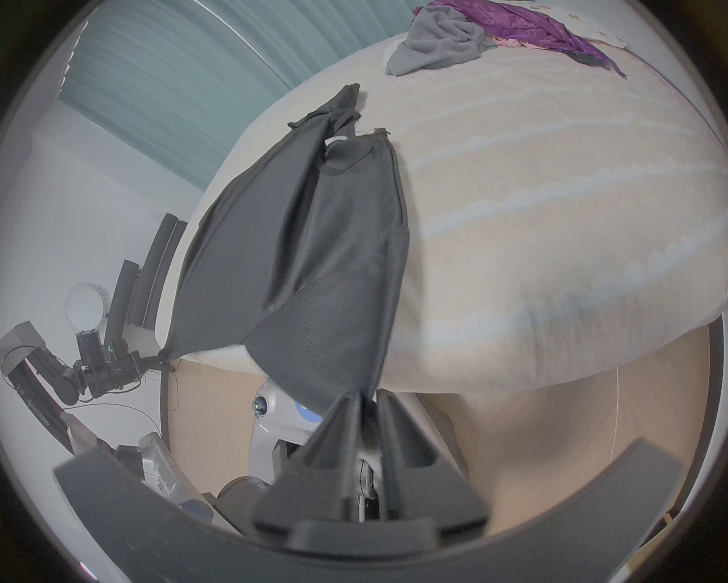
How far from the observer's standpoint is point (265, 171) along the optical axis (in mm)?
325

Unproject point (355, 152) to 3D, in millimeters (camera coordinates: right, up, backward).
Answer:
(-10, 161, -197)

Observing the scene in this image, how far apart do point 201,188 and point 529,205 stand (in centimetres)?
288.8

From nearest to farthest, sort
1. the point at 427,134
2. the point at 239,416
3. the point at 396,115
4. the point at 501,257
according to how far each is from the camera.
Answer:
1. the point at 501,257
2. the point at 427,134
3. the point at 396,115
4. the point at 239,416

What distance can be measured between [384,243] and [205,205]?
2.674 ft

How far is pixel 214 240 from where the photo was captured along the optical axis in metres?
0.340

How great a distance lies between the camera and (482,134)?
13.7 cm

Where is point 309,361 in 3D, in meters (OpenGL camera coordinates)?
(-0.037, -0.048, -0.130)

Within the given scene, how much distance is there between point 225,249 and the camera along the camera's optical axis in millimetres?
286

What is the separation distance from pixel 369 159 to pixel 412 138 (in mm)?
54

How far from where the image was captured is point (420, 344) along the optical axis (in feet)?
0.392

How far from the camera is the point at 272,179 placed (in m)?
0.289

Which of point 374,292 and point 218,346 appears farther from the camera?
point 218,346

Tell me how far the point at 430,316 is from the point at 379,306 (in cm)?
3.3

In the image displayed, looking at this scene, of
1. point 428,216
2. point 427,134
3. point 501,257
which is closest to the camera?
point 501,257

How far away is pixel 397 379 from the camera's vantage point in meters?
0.132

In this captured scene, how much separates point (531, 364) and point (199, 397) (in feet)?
5.660

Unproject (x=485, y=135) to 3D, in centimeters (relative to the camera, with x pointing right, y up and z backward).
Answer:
(11.5, 14.6, -13.5)

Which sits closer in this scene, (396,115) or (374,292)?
(374,292)

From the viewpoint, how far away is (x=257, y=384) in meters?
0.771

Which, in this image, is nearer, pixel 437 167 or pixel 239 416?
pixel 437 167

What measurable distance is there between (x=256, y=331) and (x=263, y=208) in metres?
0.189

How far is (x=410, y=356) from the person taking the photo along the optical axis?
122mm
